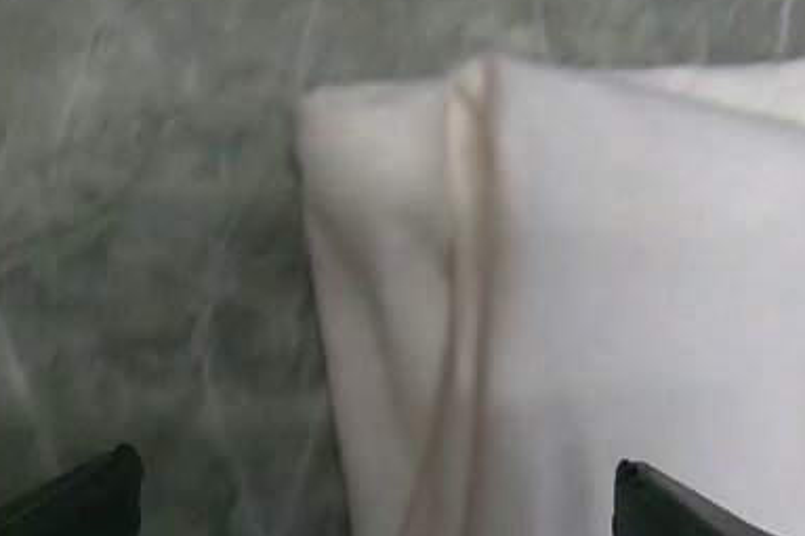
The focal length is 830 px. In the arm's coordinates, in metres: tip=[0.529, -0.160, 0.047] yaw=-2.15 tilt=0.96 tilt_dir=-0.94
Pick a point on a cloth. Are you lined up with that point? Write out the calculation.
Cloth: pixel (692, 272)
Spot straight below the gripper: (319, 459)
Offset right in the picture ~ 0.084 m
Offset up in the picture ~ 0.043 m
Picture right, in the arm's axes = (cos(yaw), sin(yaw)) = (cos(-2.15), sin(-2.15)) = (-0.547, -0.837)
Picture up, in the arm's axes = (-sin(yaw), cos(yaw)) = (0.837, -0.547)
Move = offset right * picture right + offset up * picture up = 0.084 * (-0.547, -0.837) + 0.043 * (0.837, -0.547) = (-0.010, -0.094) m
Target = tip + move = (0.529, -0.160) + (-0.010, -0.094) = (0.519, -0.254) m
Length of the move = sqrt((-0.010)**2 + (-0.094)**2) = 0.095 m
Lined up (within 0.02 m)? 0.095 >= 0.02, so no
